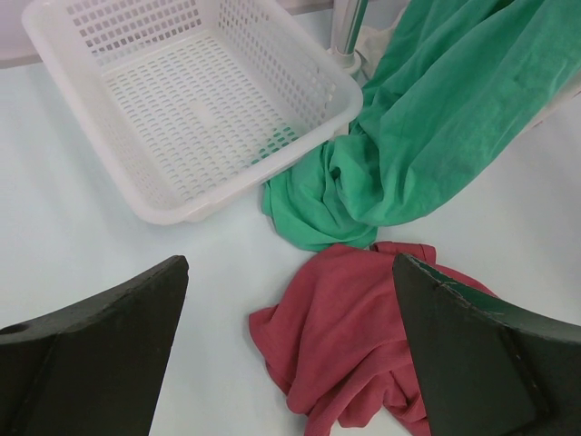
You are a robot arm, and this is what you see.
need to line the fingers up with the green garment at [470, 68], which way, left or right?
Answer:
Right
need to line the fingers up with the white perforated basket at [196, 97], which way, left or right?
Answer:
Left
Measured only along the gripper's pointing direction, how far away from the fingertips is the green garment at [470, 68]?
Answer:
0.182 metres
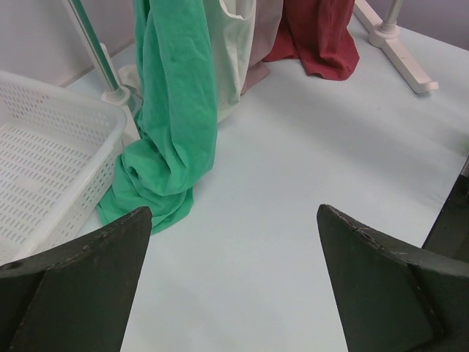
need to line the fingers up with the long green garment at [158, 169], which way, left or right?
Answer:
Left
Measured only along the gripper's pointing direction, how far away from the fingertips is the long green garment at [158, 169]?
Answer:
0.185 metres
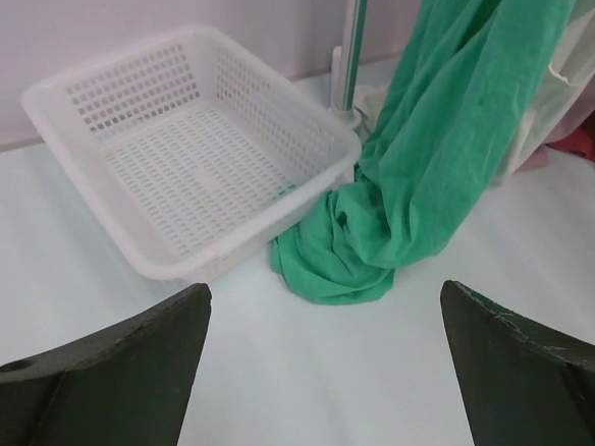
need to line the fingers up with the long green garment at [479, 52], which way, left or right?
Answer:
Right
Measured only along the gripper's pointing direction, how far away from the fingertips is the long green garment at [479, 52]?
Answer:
0.217 metres
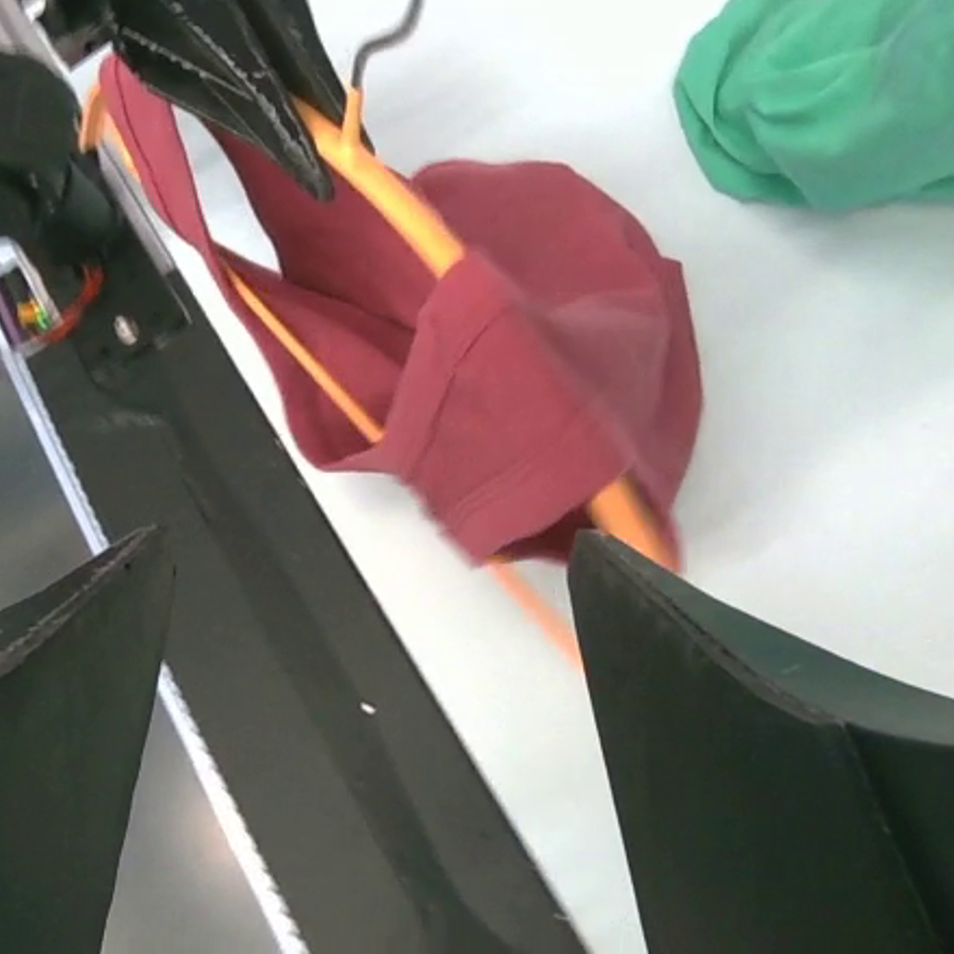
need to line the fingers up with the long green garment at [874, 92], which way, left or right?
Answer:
Right
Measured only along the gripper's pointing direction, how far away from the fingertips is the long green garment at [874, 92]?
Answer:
0.253 metres
